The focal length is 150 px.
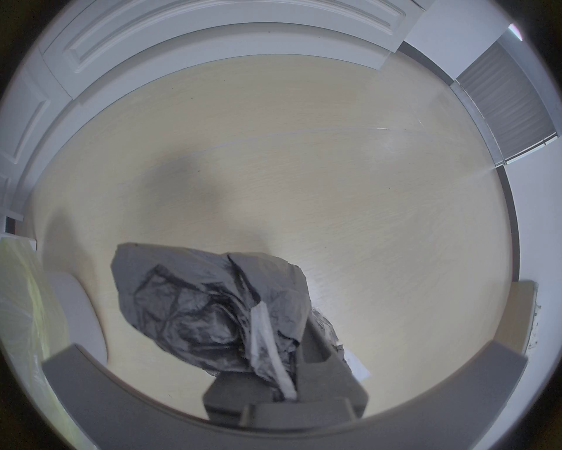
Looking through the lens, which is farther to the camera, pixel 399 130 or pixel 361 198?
pixel 399 130

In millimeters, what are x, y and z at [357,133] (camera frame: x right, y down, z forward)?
(128, -152, 214)

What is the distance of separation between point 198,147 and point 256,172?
8.8 cm

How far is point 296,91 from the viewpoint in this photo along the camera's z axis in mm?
214

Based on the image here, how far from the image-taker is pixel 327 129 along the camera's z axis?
0.205m

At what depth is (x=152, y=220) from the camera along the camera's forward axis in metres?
0.151

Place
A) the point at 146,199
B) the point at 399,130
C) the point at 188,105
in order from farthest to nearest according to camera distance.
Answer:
1. the point at 399,130
2. the point at 188,105
3. the point at 146,199

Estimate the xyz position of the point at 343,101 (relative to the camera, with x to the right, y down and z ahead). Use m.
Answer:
(0.119, -0.233, 0.226)

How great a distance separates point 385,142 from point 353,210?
0.166 metres

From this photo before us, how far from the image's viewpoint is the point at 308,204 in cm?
17.9

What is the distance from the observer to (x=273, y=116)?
7.73 inches

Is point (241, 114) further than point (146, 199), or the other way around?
point (241, 114)

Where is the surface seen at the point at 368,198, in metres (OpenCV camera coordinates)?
(0.123, -0.036, 0.193)

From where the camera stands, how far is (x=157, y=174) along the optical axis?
0.525 feet

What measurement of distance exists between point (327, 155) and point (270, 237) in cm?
13.7

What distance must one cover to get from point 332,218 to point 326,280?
0.245ft

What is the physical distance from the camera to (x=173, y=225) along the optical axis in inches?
6.08

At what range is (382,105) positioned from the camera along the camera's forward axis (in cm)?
24.8

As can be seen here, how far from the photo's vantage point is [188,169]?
0.167 metres

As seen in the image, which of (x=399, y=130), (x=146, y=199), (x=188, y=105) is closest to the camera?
(x=146, y=199)

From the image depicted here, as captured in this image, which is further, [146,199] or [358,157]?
[358,157]

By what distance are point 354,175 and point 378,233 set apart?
8.8cm

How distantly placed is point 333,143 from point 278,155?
87mm
